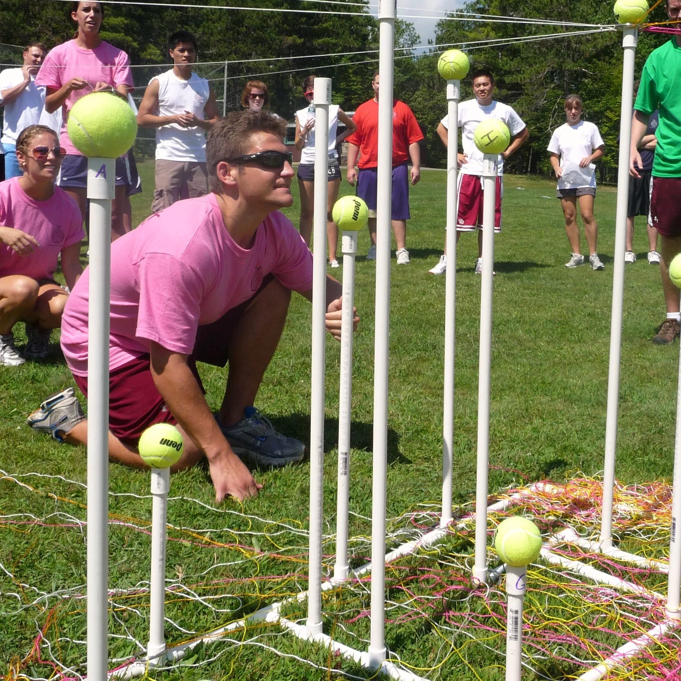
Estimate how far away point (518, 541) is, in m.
1.611
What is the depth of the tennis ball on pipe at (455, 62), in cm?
277.3
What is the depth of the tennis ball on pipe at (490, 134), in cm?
244.9
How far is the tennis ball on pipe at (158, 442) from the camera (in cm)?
186.6
